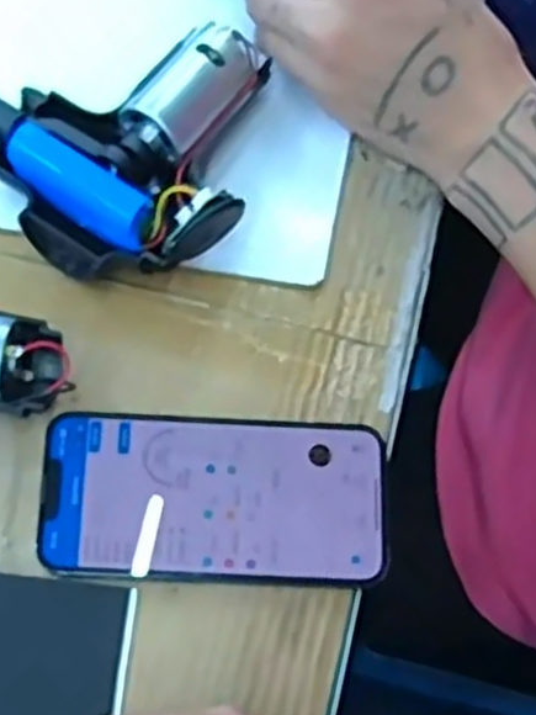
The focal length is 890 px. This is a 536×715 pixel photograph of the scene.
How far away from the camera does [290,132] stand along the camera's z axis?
1.494ft

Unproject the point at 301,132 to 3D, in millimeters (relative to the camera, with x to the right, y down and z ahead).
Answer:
(15, -107, 456)

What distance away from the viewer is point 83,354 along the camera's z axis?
39.8cm

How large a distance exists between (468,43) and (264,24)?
93 millimetres

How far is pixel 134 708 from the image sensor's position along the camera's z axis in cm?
32.7

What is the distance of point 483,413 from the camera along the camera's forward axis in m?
0.536

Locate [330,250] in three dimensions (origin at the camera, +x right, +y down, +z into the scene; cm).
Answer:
(2.8, -4.8, 42.8)

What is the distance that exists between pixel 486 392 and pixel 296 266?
175 millimetres

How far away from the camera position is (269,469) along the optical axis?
37.4cm

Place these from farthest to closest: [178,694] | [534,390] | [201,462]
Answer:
[534,390]
[201,462]
[178,694]

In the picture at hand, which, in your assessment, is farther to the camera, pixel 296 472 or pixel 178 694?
pixel 296 472

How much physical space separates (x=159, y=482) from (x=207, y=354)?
2.67 inches

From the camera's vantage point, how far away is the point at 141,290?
0.414 meters

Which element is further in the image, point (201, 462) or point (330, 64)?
point (330, 64)

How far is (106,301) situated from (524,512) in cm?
27.2

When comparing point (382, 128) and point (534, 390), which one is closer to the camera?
point (382, 128)

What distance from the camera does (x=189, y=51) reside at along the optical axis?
1.397ft

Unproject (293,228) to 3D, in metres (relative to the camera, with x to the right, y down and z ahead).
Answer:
(0.011, -0.058, 0.432)

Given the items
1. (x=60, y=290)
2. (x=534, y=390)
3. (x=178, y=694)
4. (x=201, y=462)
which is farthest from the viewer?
(x=534, y=390)

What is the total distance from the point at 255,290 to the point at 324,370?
5.0cm

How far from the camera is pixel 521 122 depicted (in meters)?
0.406

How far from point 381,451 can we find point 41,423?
0.148 meters

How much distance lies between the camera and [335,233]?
43.3 centimetres
